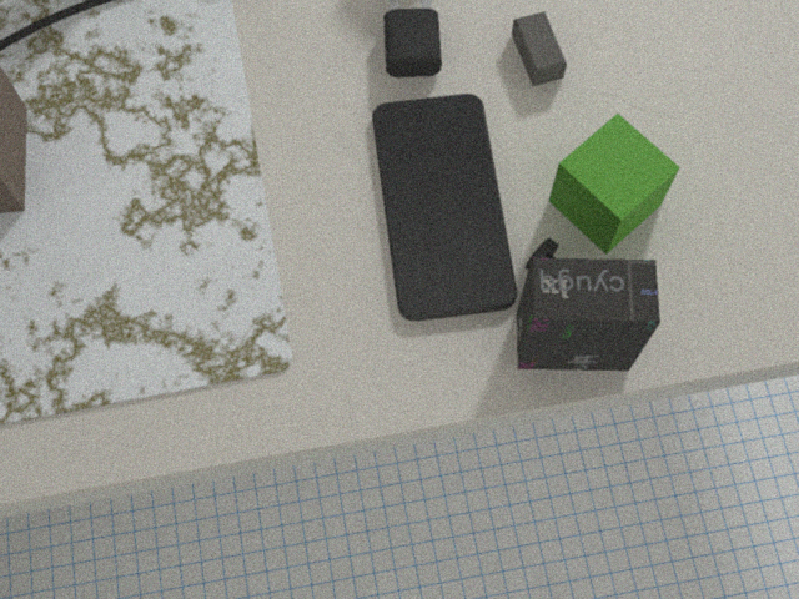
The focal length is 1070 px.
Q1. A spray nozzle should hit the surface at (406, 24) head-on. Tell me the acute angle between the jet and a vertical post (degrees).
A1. 0°

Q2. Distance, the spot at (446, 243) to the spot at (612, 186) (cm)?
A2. 10.7cm

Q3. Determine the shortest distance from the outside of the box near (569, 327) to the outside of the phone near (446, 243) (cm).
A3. 0.4cm

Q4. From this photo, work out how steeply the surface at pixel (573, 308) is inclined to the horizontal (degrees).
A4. 0°

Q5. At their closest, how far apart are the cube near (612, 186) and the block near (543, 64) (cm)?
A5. 6.1cm

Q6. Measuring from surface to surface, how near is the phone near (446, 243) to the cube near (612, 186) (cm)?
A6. 3.1cm

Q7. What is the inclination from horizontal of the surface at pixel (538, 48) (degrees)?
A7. 0°

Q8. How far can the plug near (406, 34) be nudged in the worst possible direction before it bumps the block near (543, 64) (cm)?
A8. 4.9cm

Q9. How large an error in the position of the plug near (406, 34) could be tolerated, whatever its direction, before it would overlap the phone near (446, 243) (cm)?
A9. 1.8cm

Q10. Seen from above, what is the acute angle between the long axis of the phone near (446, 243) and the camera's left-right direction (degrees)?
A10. 83°

